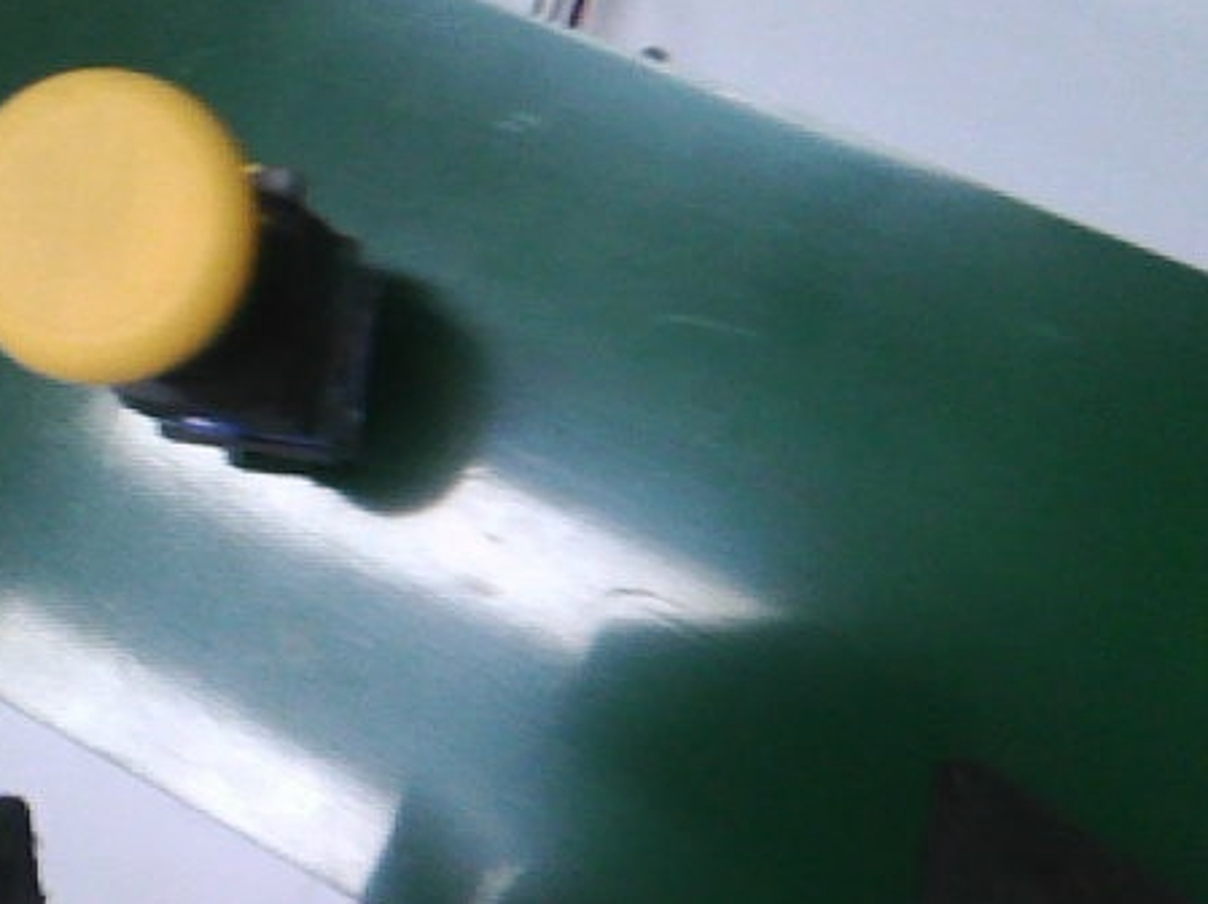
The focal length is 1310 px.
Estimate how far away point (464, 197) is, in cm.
22.3
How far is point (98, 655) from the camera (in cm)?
22.8
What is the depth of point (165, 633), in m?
0.226
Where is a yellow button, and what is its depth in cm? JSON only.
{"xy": [103, 221], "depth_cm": 14.7}
